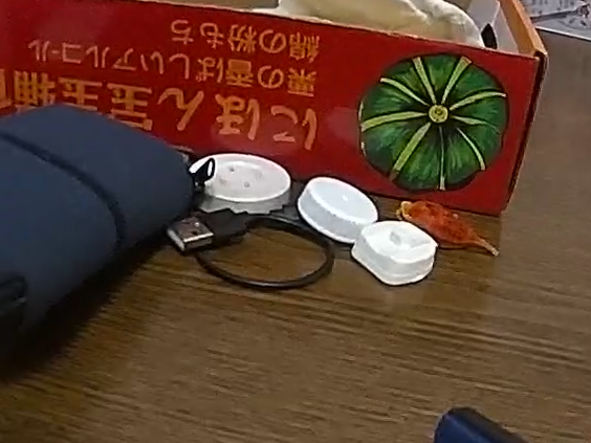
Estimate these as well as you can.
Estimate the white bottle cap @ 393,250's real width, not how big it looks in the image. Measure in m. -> The white bottle cap @ 393,250: about 0.027 m.
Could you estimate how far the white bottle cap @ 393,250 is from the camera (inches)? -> Roughly 10.3 in.
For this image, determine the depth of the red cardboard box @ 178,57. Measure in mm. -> Looks like 306 mm.
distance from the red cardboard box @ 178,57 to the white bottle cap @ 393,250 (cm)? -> It's about 11.5 cm.
